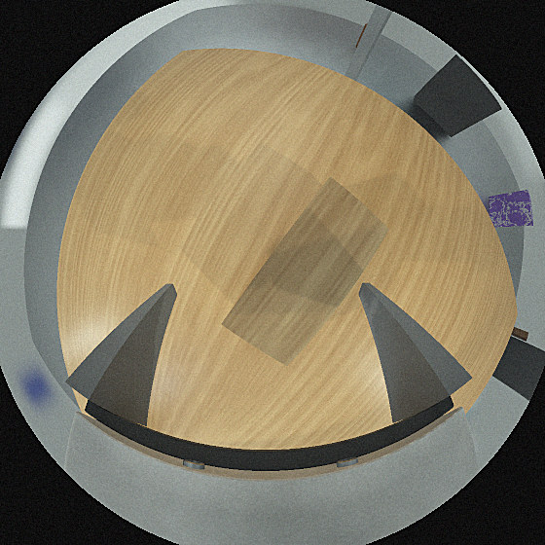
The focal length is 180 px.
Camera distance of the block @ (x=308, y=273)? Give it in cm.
8.4
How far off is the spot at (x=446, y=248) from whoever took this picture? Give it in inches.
4.6
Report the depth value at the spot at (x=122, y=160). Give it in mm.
108
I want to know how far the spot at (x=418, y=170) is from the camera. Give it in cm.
10.9
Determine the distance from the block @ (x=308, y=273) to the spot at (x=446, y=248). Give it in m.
0.160
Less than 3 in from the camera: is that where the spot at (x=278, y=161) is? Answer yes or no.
No
